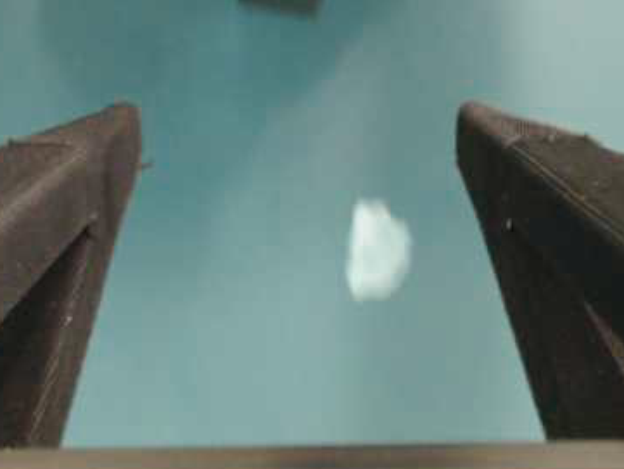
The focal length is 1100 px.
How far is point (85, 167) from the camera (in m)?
0.128
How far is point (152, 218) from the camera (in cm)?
22.9
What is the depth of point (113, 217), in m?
0.146
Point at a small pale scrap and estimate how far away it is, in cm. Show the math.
Position in the image: (379, 253)
Endpoints: (378, 201), (378, 300)
Apparent span = 300 - 201 = 99 px
Real span ≈ 2.0 cm
Distance = focal length × real span / apparent span = 1100 × 2.0 / 99 = 22.2 cm
